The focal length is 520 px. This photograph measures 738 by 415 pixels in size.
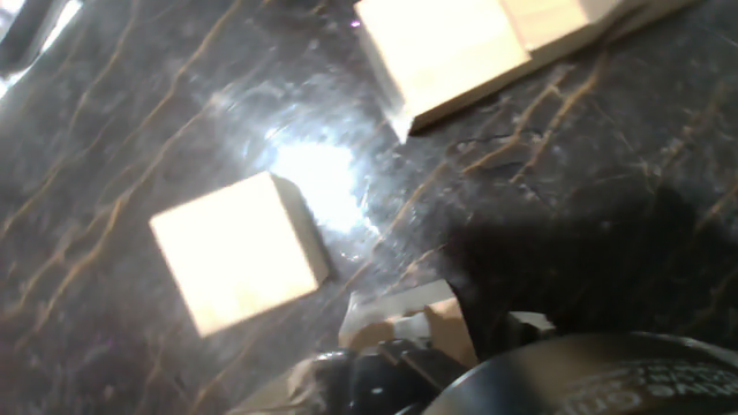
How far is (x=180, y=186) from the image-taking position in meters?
0.296

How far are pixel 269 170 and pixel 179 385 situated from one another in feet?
0.432

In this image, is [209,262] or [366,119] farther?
[366,119]

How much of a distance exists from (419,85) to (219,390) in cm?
20.0

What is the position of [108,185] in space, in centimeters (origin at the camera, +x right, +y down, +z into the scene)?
(-15.1, -1.5, 29.6)

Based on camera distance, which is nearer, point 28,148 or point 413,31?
point 413,31

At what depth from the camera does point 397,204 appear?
29.7 centimetres

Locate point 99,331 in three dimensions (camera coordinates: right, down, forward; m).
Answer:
(-0.156, 0.068, 0.295)

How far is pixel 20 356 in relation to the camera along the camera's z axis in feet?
0.968

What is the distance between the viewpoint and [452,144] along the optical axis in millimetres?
297

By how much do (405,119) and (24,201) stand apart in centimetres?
21.9

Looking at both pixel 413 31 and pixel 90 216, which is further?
pixel 90 216

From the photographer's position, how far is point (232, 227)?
23.8 centimetres

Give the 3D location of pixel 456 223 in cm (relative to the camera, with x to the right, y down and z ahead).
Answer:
(4.5, 0.7, 29.7)

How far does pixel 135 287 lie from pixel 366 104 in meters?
0.166

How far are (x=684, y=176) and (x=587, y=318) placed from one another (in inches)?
3.83

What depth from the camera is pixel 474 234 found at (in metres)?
0.297

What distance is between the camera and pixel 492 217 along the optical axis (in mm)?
297

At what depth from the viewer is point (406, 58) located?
239 mm

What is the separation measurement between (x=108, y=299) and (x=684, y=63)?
13.84 inches

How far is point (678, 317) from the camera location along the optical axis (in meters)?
0.298
